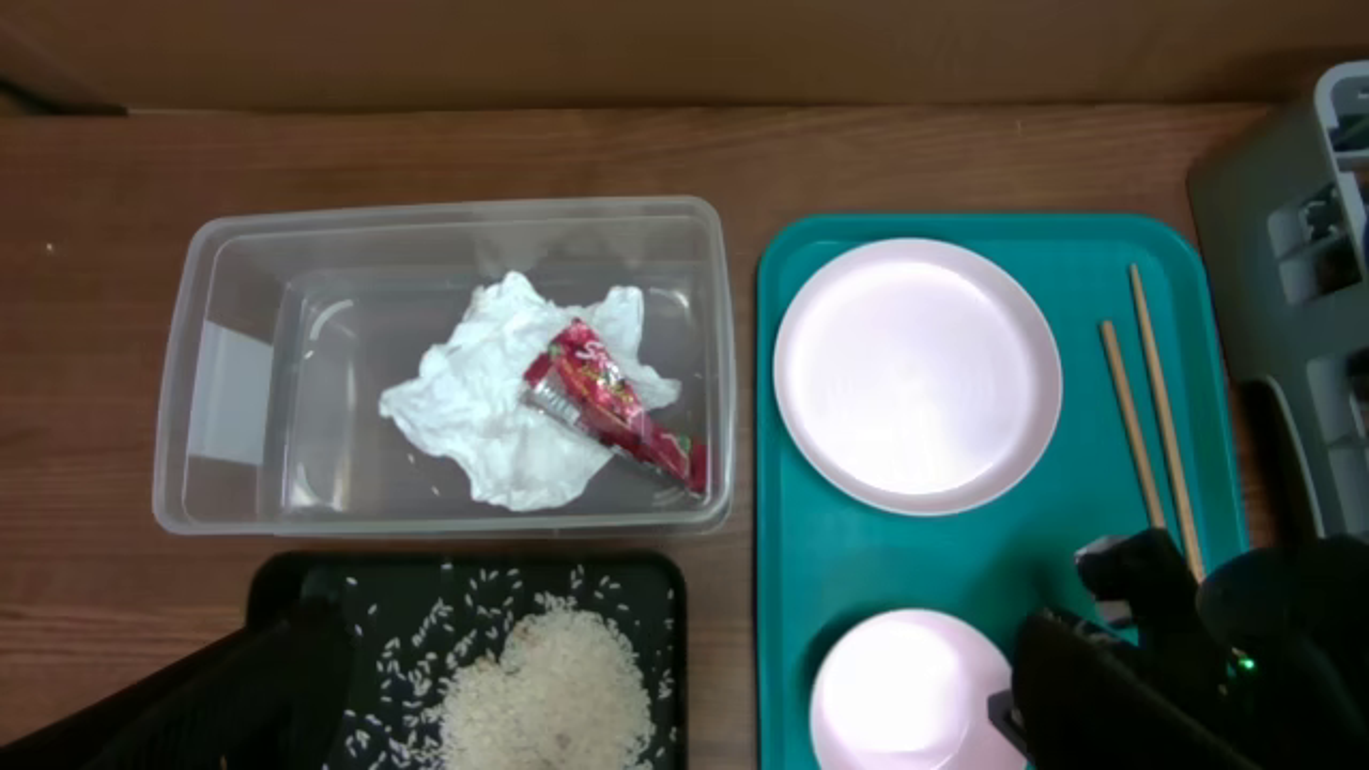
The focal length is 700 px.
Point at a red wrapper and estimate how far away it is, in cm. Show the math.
Pixel: (582, 392)
Endpoints: (545, 351), (672, 478)
Size in the image = √((672 - 545)² + (478 - 351)²) = 180 px
Real size ≈ 11.4 cm
Distance = focal length × real size / size in the image = 700 × 11.4 / 180 = 44.3 cm
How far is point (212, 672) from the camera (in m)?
0.069
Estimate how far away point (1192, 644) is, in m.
0.297
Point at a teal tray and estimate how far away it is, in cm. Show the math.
Pixel: (852, 563)
Endpoints: (758, 491), (1239, 491)
Size in the image = 1239 - 758 = 481 px
Real size ≈ 30.5 cm
Distance = focal length × real size / size in the image = 700 × 30.5 / 481 = 44.4 cm
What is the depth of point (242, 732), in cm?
7.3
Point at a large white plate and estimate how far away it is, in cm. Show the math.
Pixel: (920, 388)
Endpoints: (775, 377), (1062, 377)
Size in the image = 1062 - 775 = 287 px
Real size ≈ 18.8 cm
Distance = focal length × real size / size in the image = 700 × 18.8 / 287 = 45.9 cm
